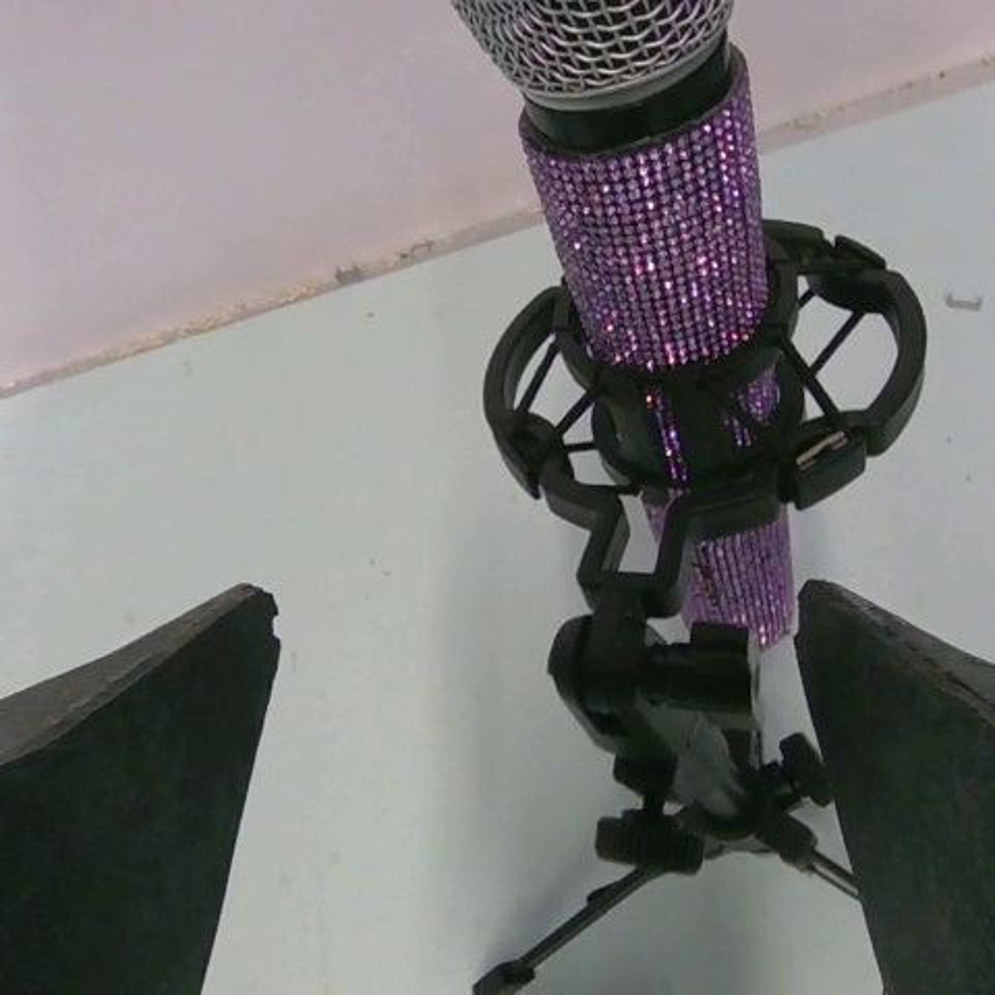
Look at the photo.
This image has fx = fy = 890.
Tell me which way, left or right, the TCP should go for the purple glitter microphone.
=> right
The purple glitter microphone: still ahead of the fingertips after they advance 0.04 metres in the direction they face? Answer yes or no.
=> yes
